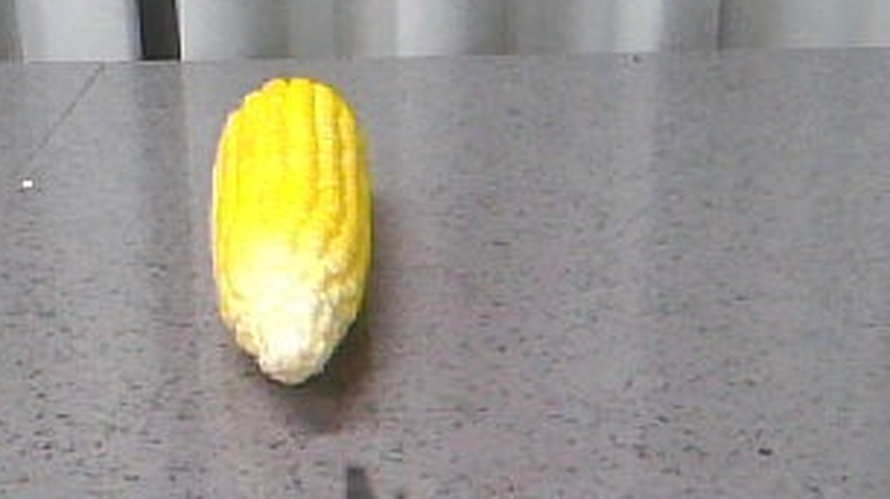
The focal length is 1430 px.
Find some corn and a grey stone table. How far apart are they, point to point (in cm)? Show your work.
Corn: pixel (296, 226), depth ≈ 38.8 cm
Grey stone table: pixel (859, 442), depth ≈ 35.1 cm
Difference across the image ≈ 14.7 cm
Depth difference = 38.8 - 35.1 = 3.7 cm
Total distance = sqrt(difference across the image^2 + depth difference^2) = sqrt(14.7^2 + 3.7^2) = 15.2 cm
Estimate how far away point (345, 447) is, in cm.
35.5
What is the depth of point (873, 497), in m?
0.33
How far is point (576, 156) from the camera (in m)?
0.57
